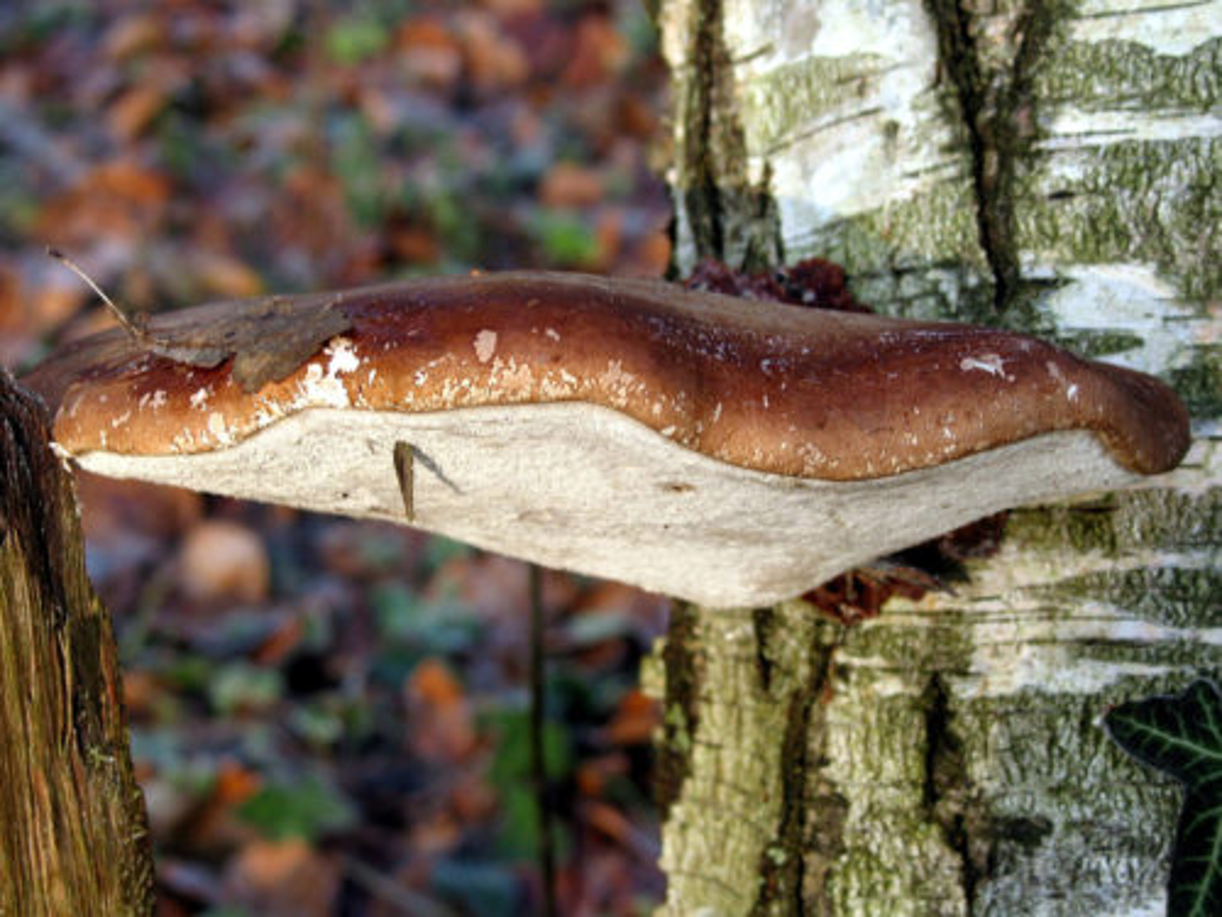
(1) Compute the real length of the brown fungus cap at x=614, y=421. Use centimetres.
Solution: 19.1cm
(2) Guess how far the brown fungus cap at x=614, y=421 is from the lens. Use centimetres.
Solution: 27.0cm
